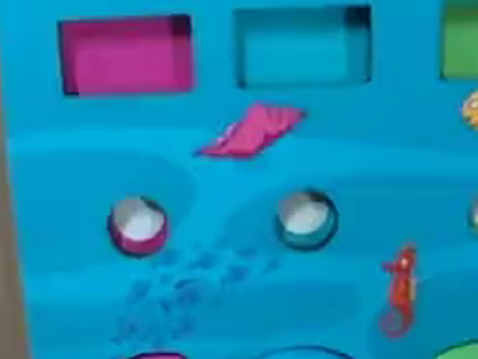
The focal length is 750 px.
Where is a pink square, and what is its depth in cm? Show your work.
Position in the image: (110, 56)
Endpoints: (61, 60), (191, 52)
Apparent size = √((191 − 61)² + (60 − 52)²) = 130 px
True size ≈ 2.5 cm
Depth = focal length × true size / apparent size = 750 × 2.5 / 130 = 14.4 cm
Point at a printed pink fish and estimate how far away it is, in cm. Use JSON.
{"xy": [263, 123], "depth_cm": 14.4}
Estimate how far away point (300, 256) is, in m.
0.150
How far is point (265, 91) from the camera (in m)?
0.143
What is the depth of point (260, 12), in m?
0.142
